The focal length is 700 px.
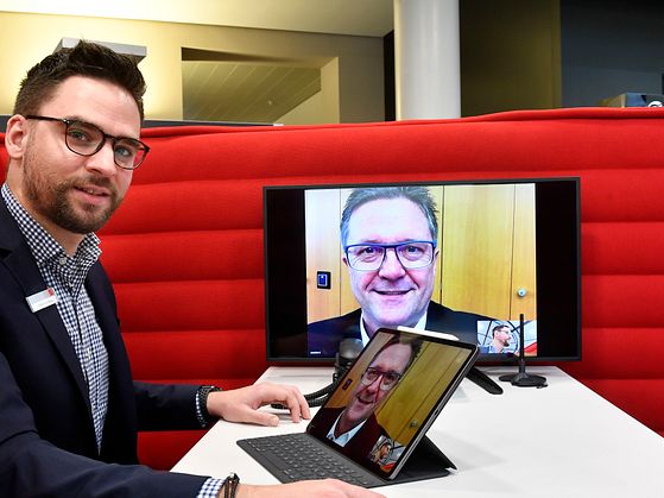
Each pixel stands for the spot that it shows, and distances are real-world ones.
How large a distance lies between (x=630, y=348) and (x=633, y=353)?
0.02 m

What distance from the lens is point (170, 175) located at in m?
1.91

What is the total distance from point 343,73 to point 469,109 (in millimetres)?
2323

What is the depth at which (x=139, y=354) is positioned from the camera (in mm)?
1909

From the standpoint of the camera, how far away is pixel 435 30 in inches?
206

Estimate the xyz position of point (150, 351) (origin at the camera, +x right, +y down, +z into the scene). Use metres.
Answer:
(-0.50, 0.28, 1.91)

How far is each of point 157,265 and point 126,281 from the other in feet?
0.33

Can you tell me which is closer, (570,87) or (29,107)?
(29,107)

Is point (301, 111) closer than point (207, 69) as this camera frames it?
No

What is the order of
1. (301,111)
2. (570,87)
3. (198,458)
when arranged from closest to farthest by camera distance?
(198,458)
(570,87)
(301,111)

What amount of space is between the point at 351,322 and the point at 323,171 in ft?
1.37

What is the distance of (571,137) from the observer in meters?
1.83

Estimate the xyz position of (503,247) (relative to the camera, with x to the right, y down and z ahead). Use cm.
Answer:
(41, 0, 169)

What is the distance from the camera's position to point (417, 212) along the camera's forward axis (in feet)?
5.51

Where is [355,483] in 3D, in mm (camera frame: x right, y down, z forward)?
(34, 335, 1002)

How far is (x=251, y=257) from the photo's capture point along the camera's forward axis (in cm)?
188

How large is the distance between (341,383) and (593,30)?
19.2ft

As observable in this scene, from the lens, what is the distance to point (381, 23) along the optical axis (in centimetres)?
817

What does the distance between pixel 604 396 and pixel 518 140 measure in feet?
2.26

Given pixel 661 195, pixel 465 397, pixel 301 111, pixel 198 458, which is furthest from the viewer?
pixel 301 111

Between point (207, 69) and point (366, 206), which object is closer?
point (366, 206)

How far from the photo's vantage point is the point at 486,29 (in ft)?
21.8

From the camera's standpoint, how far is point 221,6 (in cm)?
737
